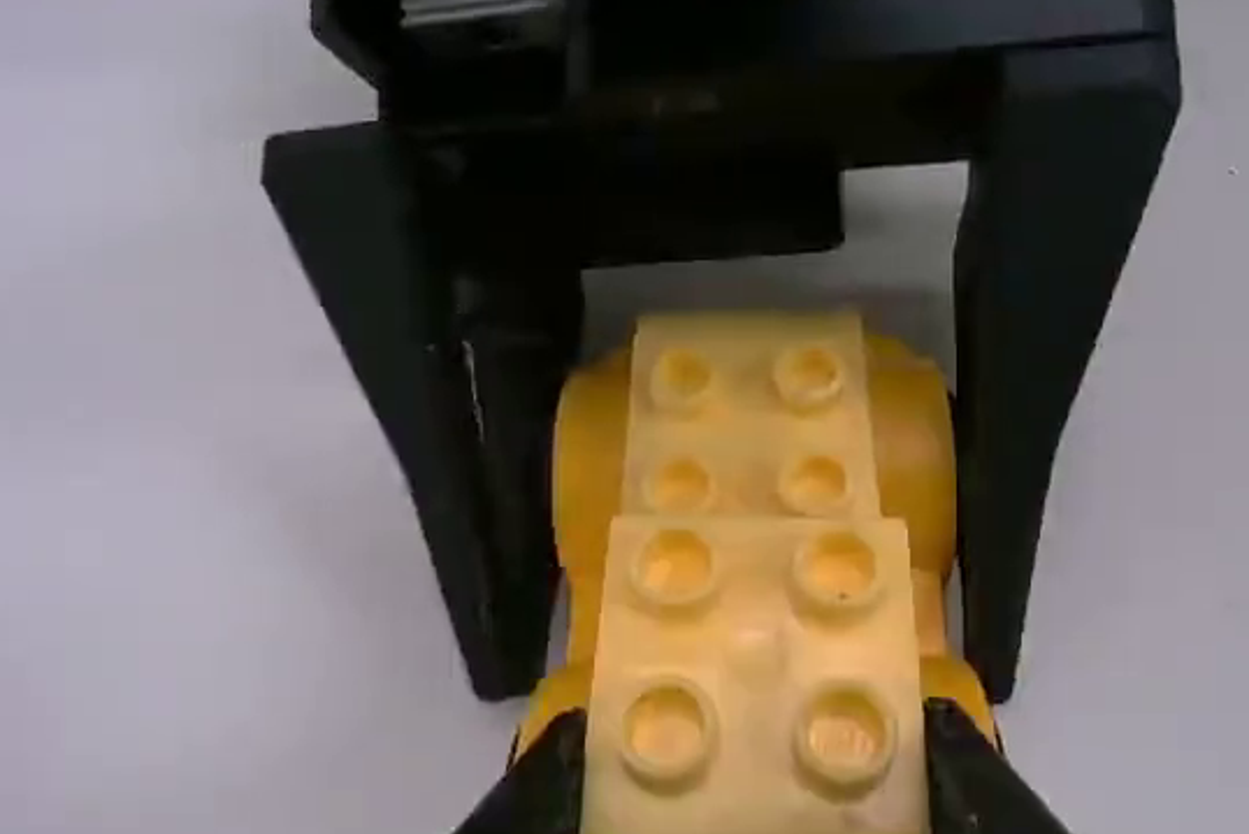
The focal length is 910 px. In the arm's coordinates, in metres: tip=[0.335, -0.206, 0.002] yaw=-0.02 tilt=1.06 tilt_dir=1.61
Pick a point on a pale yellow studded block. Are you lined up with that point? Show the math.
Pale yellow studded block: pixel (753, 640)
Spot straight below the gripper: (758, 756)
Error right in the image ≈ 0.001 m
Error up in the image ≈ 0.009 m
Image right, in the arm's axes = (cos(yaw), sin(yaw)) = (cos(-0.02), sin(-0.02)) = (1.000, -0.020)
Image up, in the arm's axes = (-sin(yaw), cos(yaw)) = (0.020, 1.000)
Move = error right * image right + error up * image up = 0.001 * (1.000, -0.020) + 0.009 * (0.020, 1.000) = (0.001, 0.009) m
Goal = tip + move = (0.335, -0.206) + (0.001, 0.009) = (0.336, -0.197) m
Length of the move = sqrt(0.001^2 + 0.009^2) = 0.009 m
Lined up (within 0.02 m)? 0.009 < 0.02, so yes
